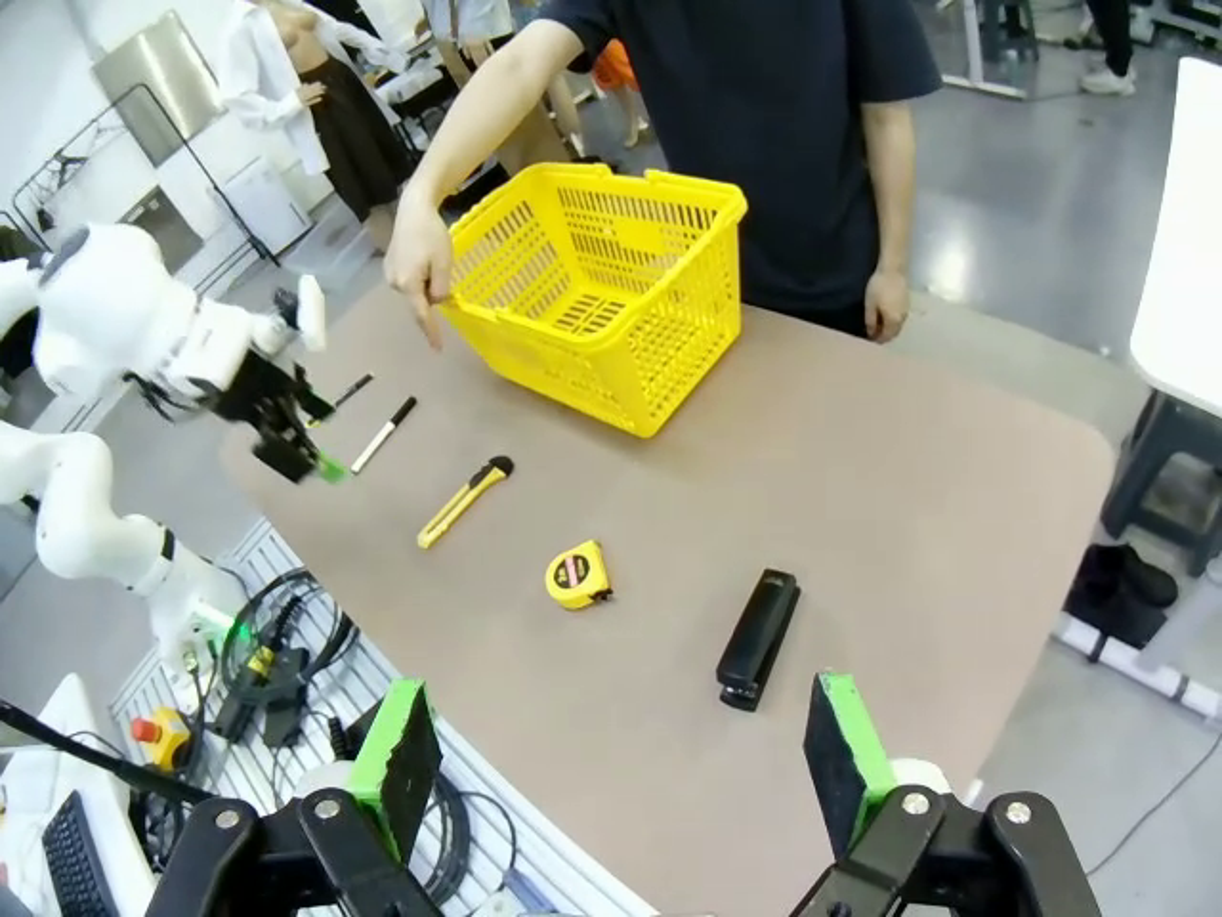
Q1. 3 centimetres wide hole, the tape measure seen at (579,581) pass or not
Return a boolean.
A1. false

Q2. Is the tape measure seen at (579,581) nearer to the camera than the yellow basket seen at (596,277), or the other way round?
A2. Should be the tape measure.

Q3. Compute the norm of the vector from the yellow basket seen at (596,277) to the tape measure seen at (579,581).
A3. That's roughly 46.7 centimetres.

